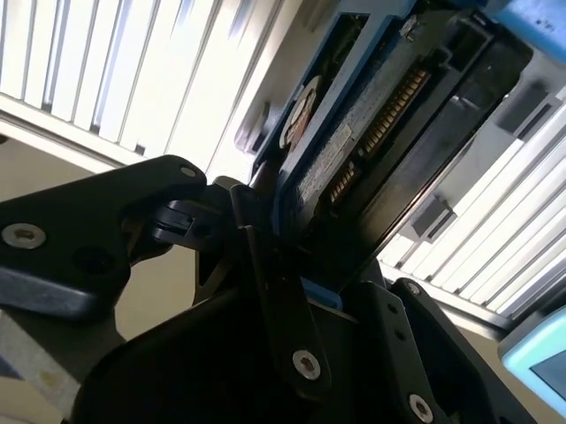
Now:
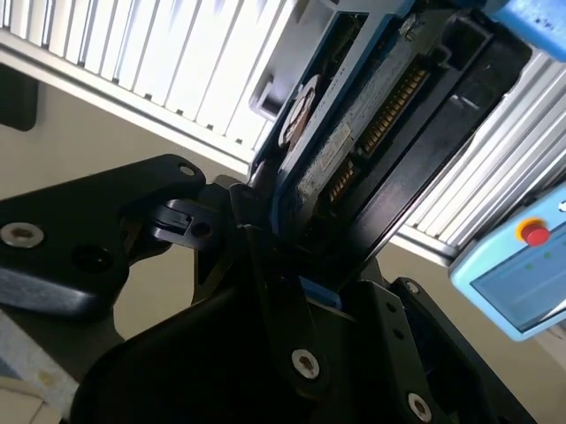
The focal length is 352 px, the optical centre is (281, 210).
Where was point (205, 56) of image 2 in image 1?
[171, 76]
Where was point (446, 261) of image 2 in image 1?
[494, 333]
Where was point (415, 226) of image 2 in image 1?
[456, 293]
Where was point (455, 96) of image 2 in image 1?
moved
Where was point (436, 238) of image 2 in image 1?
[483, 306]
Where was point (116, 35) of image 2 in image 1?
[43, 47]
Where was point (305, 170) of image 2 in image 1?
moved
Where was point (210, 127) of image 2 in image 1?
hidden
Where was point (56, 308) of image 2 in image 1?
on the gripper
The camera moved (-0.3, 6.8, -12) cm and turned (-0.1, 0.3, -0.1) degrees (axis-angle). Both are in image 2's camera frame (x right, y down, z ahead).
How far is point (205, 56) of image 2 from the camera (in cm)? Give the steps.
Match in image 1: (171, 76)
Lens distortion: small
With the camera's turn undone = (171, 76) rotated by (0.1, -0.3, 0.1) degrees = (169, 75)
Shift in x = 169 - 205 = -36 px
Pixels from centre = 169 - 281 = -112 px
Depth = (focal length * move right - pixels from centre * move ahead) / shift = (352 * (-0.3) - (-112) * (-12)) / (-36) = (-105.6 - 1344) / (-36) = -1449.6 / (-36) = 40.3 cm
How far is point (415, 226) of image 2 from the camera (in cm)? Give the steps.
Match in image 1: (456, 293)
Lens distortion: small
With the camera's turn undone = (456, 293) rotated by (0.1, -0.3, 0.1) degrees = (453, 292)
Shift in y = 292 - 226 = 66 px
Pixels from centre = 292 - 210 = 82 px
Depth = (focal length * move down - pixels from centre * move ahead) / shift = (352 * 6.8 - 82 * (-12)) / 66 = (2393.6 - (-984)) / 66 = 3377.6 / 66 = 51.2 cm
